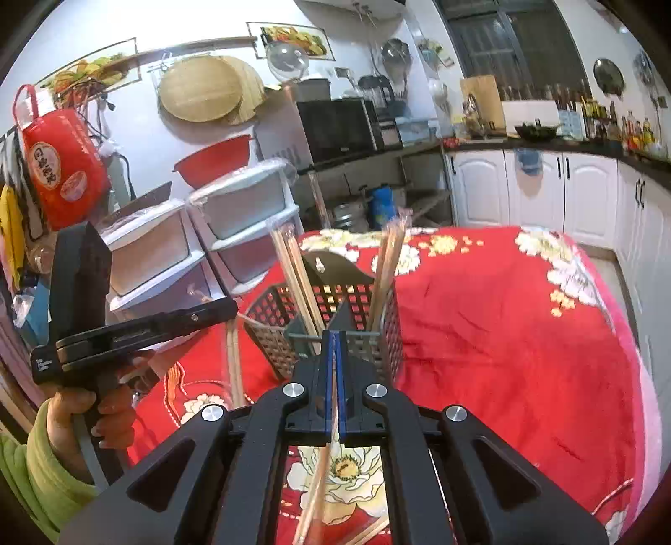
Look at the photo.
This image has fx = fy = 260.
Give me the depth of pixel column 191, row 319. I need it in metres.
Around 0.162 metres.
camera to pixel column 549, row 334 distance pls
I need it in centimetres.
The camera is 23.9 centimetres from pixel column 549, row 334.
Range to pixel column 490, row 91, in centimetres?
I'd estimate 132.9 centimetres.
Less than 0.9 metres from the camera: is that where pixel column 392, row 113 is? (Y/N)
N.
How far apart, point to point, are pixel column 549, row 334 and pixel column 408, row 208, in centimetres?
124.7 centimetres
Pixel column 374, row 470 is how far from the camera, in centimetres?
That's 19.6 centimetres.
